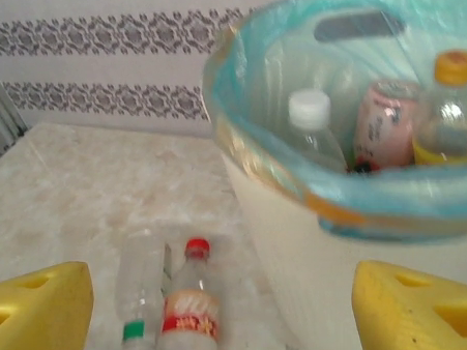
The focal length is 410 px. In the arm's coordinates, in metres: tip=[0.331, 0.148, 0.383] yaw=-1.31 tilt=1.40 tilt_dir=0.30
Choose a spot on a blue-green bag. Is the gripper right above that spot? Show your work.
Blue-green bag: at (245, 97)
Going straight down, the gripper lands: below the image
Offset right in the image: about 0.000 m
Offset up in the image: about 0.256 m
Image right, in the arm's axes = (cos(yaw), sin(yaw)) = (cos(-1.31), sin(-1.31)) = (0.258, -0.966)
Image up, in the arm's axes = (-sin(yaw), cos(yaw)) = (0.966, 0.258)
Move = offset right * image right + offset up * image up = 0.000 * (0.258, -0.966) + 0.256 * (0.966, 0.258) = (0.247, 0.066) m
New position = tip + move = (0.331, 0.148) + (0.247, 0.066) = (0.578, 0.214) m
Length of the move = sqrt(0.247^2 + 0.066^2) = 0.256 m
Lined up (within 0.02 m)? 0.256 >= 0.02, so no
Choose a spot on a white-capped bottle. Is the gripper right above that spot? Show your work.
White-capped bottle: at (310, 118)
Going straight down, the gripper lands: below the image
Offset right in the image: about 0.048 m
Offset up in the image: about 0.197 m
Image right, in the arm's axes = (cos(yaw), sin(yaw)) = (cos(-1.31), sin(-1.31)) = (0.258, -0.966)
Image up, in the arm's axes = (-sin(yaw), cos(yaw)) = (0.966, 0.258)
Move = offset right * image right + offset up * image up = 0.048 * (0.258, -0.966) + 0.197 * (0.966, 0.258) = (0.203, 0.004) m
New position = tip + move = (0.331, 0.148) + (0.203, 0.004) = (0.534, 0.152) m
Length of the move = sqrt(0.203^2 + 0.004^2) = 0.203 m
Lined up (within 0.02 m)? 0.203 >= 0.02, so no
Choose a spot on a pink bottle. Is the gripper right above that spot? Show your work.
Pink bottle: at (387, 118)
Going straight down, the gripper lands: below the image
Offset right in the image: about 0.129 m
Offset up in the image: about 0.266 m
Image right, in the arm's axes = (cos(yaw), sin(yaw)) = (cos(-1.31), sin(-1.31)) = (0.258, -0.966)
Image up, in the arm's axes = (-sin(yaw), cos(yaw)) = (0.966, 0.258)
Move = offset right * image right + offset up * image up = 0.129 * (0.258, -0.966) + 0.266 * (0.966, 0.258) = (0.290, -0.056) m
New position = tip + move = (0.331, 0.148) + (0.290, -0.056) = (0.621, 0.092) m
Length of the move = sqrt(0.290^2 + (-0.056)^2) = 0.295 m
Lined up (within 0.02 m)? 0.295 >= 0.02, so no
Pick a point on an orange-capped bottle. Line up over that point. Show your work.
Orange-capped bottle: at (453, 107)
Going straight down, the gripper lands: below the image
Offset right in the image: about 0.178 m
Offset up in the image: about 0.244 m
Image right, in the arm's axes = (cos(yaw), sin(yaw)) = (cos(-1.31), sin(-1.31)) = (0.258, -0.966)
Image up, in the arm's axes = (-sin(yaw), cos(yaw)) = (0.966, 0.258)
Move = offset right * image right + offset up * image up = 0.178 * (0.258, -0.966) + 0.244 * (0.966, 0.258) = (0.282, -0.109) m
New position = tip + move = (0.331, 0.148) + (0.282, -0.109) = (0.613, 0.039) m
Length of the move = sqrt(0.282^2 + (-0.109)^2) = 0.302 m
Lined up before moving (within 0.02 m)? 0.302 >= 0.02, so no
